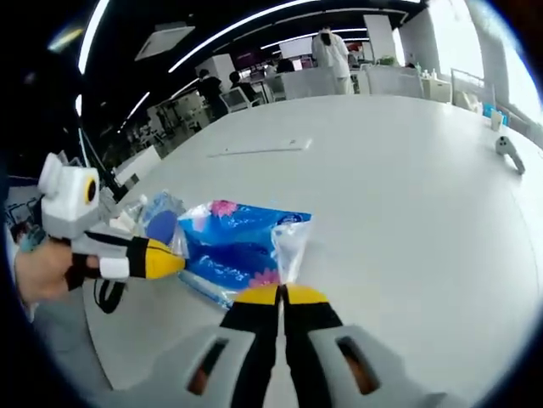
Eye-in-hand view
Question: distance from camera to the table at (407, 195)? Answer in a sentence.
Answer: I'd say 186 mm.

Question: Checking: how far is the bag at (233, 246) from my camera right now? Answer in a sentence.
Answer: I'd estimate 156 mm.

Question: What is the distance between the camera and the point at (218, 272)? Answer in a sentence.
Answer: The depth is 151 mm.

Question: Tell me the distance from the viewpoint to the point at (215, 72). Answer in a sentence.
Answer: I'd estimate 3689 mm.

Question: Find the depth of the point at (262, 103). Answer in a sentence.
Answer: The point at (262, 103) sits about 2763 mm away.

